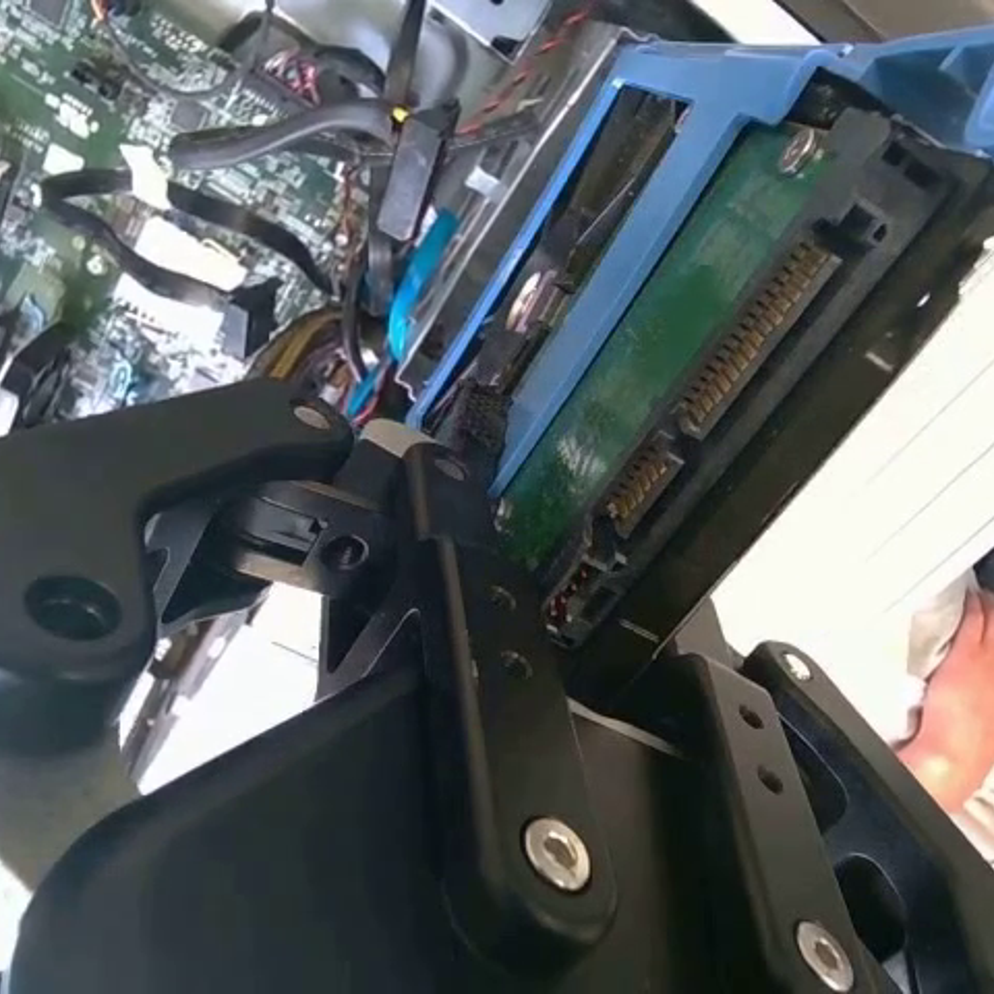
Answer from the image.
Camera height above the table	36.1 cm
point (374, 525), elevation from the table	27.3 cm
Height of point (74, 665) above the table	31.5 cm
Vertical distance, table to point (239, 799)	32.0 cm
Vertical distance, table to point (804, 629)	0.0 cm
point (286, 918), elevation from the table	32.9 cm
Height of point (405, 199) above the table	20.4 cm
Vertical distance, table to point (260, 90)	0.0 cm
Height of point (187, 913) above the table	33.0 cm
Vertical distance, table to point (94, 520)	29.8 cm
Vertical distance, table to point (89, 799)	31.9 cm
